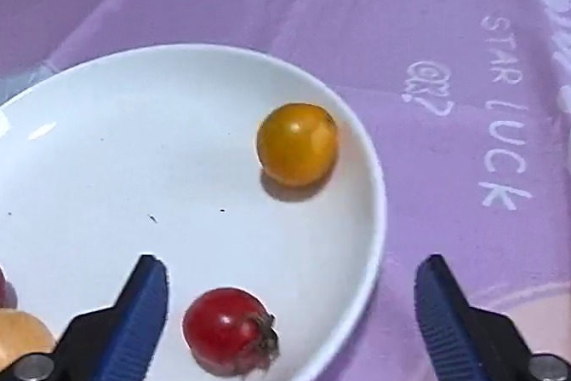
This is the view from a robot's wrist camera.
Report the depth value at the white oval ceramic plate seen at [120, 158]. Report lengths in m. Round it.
0.29 meters
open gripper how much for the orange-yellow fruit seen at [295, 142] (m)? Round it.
0.04 meters
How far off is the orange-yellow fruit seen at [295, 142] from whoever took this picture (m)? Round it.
0.24 meters
